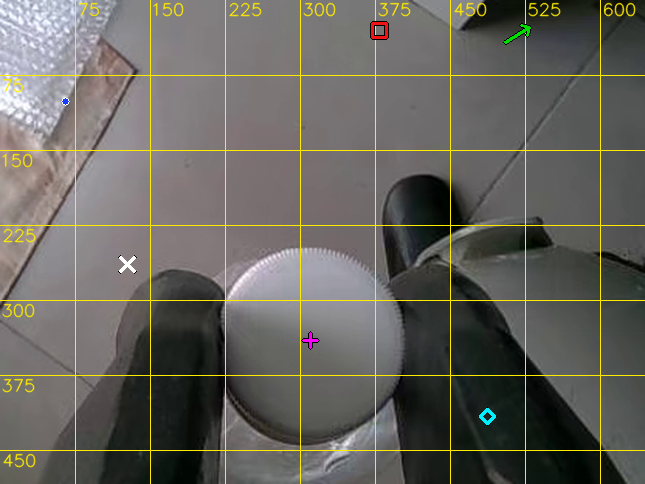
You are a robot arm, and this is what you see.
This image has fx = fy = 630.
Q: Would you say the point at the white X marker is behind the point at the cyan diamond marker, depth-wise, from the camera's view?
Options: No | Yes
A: Yes
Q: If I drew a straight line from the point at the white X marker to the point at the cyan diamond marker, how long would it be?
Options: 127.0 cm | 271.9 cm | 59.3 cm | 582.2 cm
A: 59.3 cm
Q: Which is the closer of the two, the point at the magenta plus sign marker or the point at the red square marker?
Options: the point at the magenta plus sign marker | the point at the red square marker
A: the point at the magenta plus sign marker
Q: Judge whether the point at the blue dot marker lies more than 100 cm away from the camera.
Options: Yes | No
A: No
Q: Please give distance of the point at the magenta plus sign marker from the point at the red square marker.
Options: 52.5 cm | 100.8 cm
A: 52.5 cm
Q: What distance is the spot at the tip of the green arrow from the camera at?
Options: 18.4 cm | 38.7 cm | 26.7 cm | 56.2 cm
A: 56.2 cm
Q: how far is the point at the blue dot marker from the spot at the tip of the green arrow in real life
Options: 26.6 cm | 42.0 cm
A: 42.0 cm
